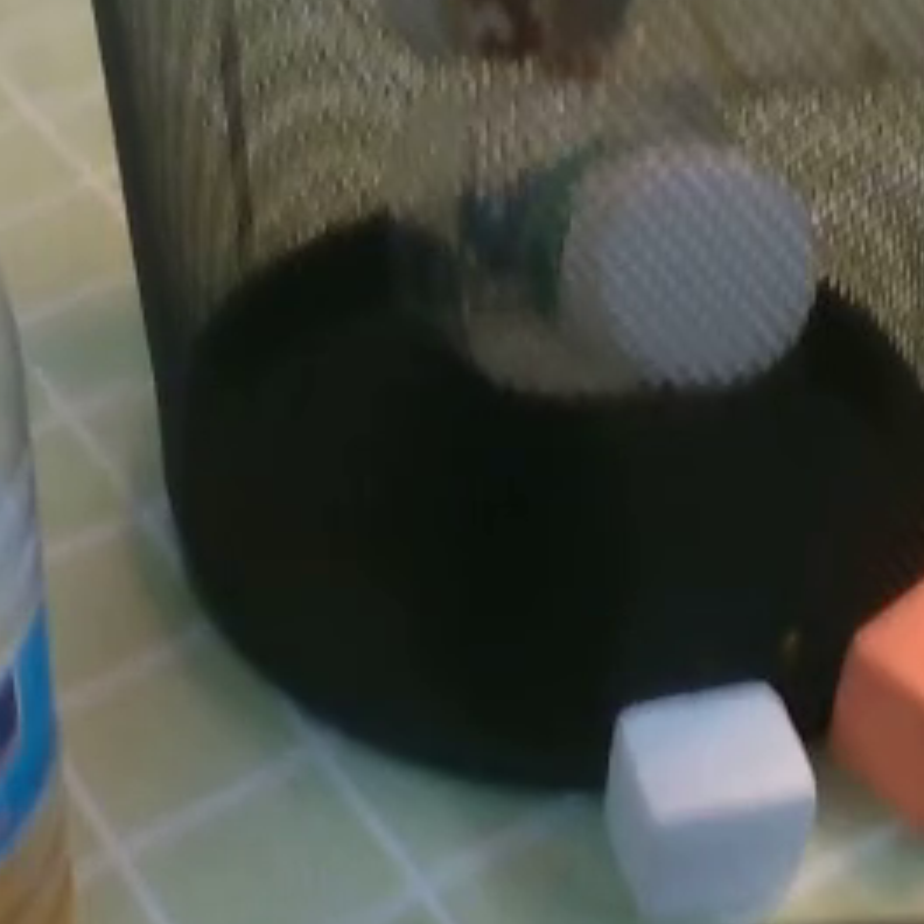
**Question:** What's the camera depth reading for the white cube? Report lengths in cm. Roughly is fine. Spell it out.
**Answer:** thirty-nine centimetres

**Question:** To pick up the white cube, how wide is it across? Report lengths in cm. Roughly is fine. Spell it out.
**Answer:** four centimetres

